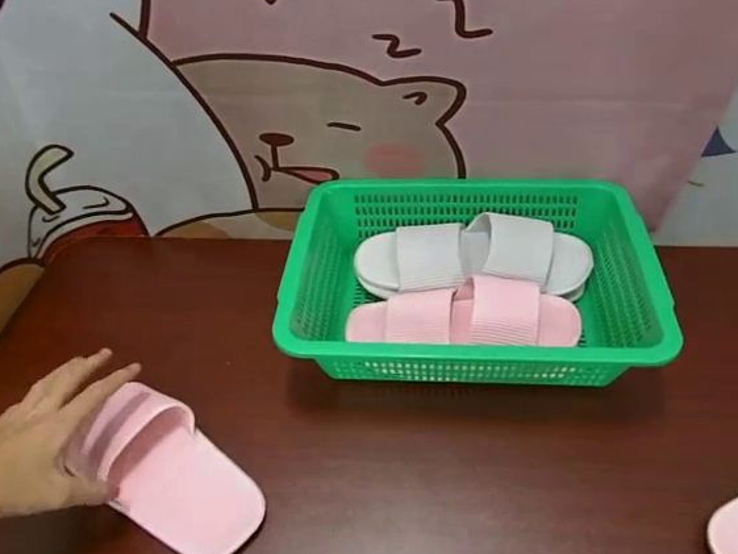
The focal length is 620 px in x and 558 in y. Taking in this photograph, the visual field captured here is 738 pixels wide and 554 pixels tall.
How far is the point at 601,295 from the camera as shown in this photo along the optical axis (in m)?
0.648

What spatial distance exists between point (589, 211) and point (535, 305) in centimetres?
15.5

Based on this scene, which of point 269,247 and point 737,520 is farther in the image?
point 269,247

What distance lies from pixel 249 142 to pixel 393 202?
17.2cm

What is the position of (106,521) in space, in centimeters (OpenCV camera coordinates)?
(-22.4, 23.2, 54.5)

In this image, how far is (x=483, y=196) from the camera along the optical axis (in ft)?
2.256

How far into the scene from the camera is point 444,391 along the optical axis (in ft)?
1.988

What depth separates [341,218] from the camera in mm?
710

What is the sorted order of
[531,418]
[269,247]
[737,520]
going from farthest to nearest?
[269,247] > [531,418] > [737,520]

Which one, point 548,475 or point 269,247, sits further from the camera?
point 269,247

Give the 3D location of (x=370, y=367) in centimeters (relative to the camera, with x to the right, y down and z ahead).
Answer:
(0.2, 9.3, 57.9)

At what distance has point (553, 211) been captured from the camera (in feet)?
2.246

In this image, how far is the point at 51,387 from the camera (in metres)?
0.512

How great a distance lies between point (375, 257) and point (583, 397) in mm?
266

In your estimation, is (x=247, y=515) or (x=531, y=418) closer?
(x=247, y=515)

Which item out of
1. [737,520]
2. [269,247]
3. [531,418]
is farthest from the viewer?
[269,247]

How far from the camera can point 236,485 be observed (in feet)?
1.770

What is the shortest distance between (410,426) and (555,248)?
267mm

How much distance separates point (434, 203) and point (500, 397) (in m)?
0.242

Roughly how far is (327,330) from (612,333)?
28.5 centimetres

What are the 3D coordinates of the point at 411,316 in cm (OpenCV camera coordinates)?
(4.3, 4.4, 61.7)

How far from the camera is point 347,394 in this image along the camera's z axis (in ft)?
2.004

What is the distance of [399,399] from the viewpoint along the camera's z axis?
0.602 metres
